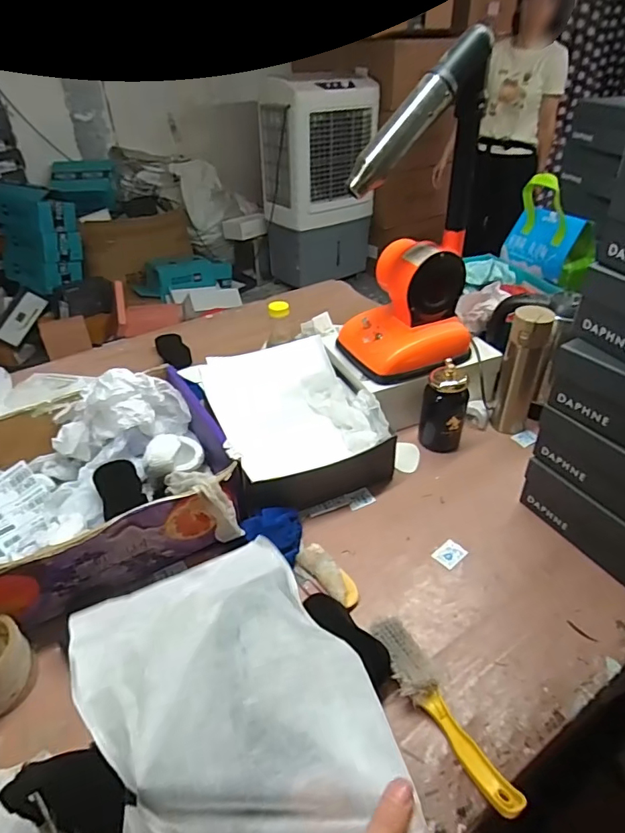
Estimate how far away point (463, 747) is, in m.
0.55
